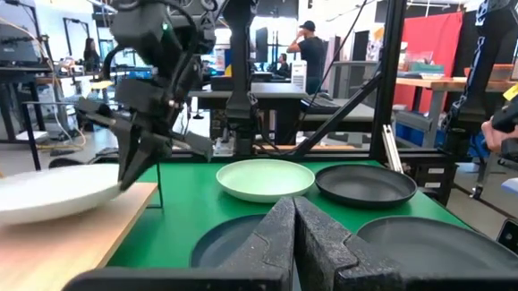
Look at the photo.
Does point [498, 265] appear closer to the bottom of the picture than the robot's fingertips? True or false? true
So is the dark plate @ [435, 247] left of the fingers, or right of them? right
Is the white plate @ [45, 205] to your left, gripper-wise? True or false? true
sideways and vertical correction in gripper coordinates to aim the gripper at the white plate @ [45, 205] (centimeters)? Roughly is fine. left 26, down 10
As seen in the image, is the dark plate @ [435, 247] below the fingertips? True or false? true
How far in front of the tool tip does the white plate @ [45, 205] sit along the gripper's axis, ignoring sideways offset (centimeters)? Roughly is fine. 19
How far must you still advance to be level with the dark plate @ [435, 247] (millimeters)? 256
